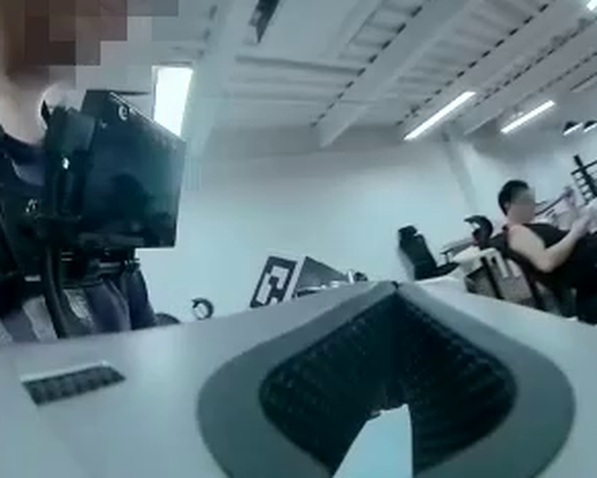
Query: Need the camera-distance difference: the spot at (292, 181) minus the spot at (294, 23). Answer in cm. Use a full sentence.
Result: The range offset of the spot at (292, 181) beyond the spot at (294, 23) is 221 cm.
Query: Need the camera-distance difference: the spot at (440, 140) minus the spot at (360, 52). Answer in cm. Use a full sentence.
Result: The range offset of the spot at (440, 140) beyond the spot at (360, 52) is 253 cm.
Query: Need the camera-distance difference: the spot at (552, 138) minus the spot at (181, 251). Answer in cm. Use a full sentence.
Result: The range offset of the spot at (552, 138) beyond the spot at (181, 251) is 84 cm.
